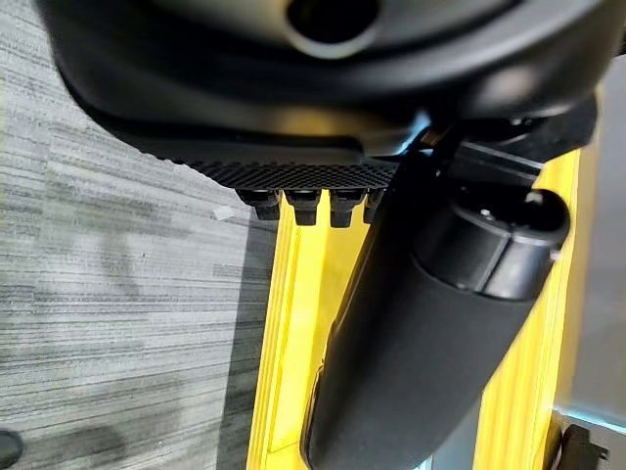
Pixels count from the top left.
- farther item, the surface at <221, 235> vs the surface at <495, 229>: surface at <221, 235>
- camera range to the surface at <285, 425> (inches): 21
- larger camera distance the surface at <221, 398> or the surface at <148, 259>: surface at <221, 398>
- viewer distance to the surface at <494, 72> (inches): 2
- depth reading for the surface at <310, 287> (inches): 22
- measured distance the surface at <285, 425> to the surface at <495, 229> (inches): 23
